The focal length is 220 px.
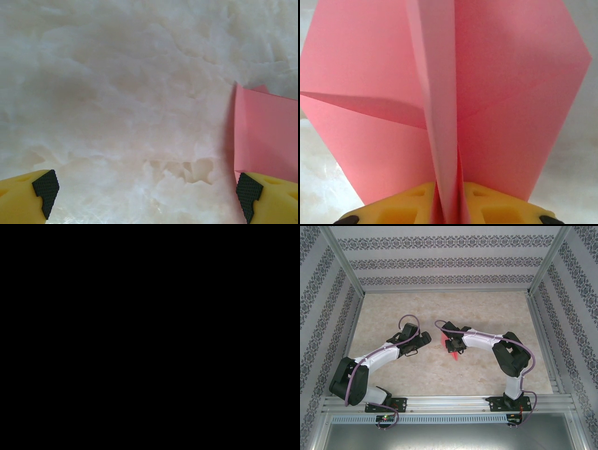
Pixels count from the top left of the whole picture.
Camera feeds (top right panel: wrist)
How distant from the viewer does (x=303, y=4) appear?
10.2cm

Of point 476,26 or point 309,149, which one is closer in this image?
point 476,26

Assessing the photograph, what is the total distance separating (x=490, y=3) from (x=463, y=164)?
60mm

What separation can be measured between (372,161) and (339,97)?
29 mm

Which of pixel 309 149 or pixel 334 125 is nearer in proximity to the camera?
pixel 334 125

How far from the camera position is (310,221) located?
0.400 feet

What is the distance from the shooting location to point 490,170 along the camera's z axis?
0.291ft

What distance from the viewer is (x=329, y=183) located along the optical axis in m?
0.12

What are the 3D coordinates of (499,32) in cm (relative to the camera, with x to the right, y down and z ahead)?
(1.8, -2.9, 7.9)

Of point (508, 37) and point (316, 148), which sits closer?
point (508, 37)

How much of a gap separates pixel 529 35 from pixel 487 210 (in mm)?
62

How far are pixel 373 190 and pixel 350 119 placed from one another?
0.112ft

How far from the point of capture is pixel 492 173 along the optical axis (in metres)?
0.09

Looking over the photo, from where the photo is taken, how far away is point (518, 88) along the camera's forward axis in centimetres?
8.1

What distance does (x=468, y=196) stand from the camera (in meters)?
0.08

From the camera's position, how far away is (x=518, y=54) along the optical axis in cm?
8.0

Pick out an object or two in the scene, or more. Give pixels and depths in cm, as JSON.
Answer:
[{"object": "paper plane", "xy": [510, 72], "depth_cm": 8.1}, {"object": "mottled worktop", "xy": [595, 157], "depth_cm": 10.3}]

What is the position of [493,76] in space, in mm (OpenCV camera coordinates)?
(16, -13, 81)
